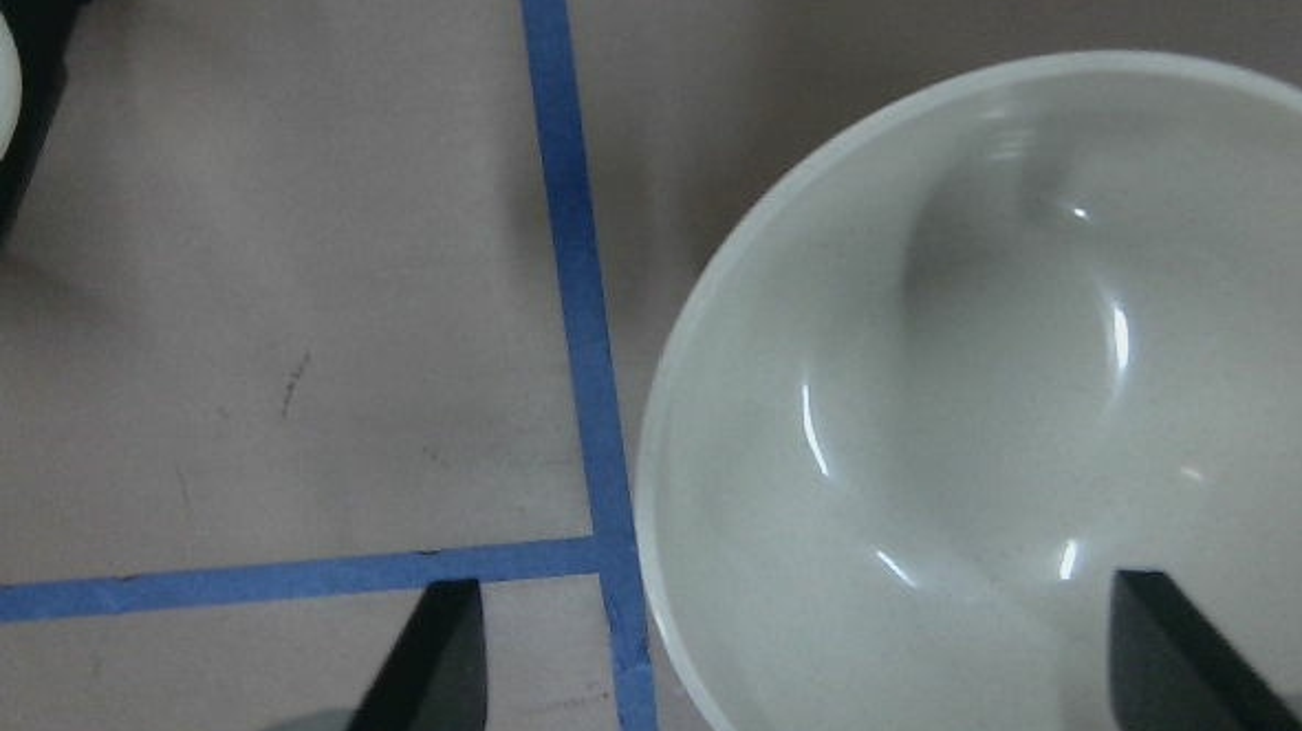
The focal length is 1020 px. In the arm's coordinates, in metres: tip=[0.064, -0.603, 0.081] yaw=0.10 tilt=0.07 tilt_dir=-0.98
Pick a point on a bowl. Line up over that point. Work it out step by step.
Bowl: at (1065, 326)
Going straight down, the gripper lands at: (755, 416)
Offset right in the image: about 0.071 m
Offset up in the image: about 0.020 m
Image right, in the arm's axes = (cos(yaw), sin(yaw)) = (cos(0.10), sin(0.10)) = (0.995, 0.100)
Image up, in the arm's axes = (-sin(yaw), cos(yaw)) = (-0.100, 0.995)
Move = offset right * image right + offset up * image up = 0.071 * (0.995, 0.100) + 0.020 * (-0.100, 0.995) = (0.069, 0.027) m
Target = tip + move = (0.064, -0.603) + (0.069, 0.027) = (0.133, -0.576) m
Distance to move = sqrt(0.069^2 + 0.027^2) = 0.074 m
Lined up to begin with (within 0.02 m)? 0.074 >= 0.02, so no
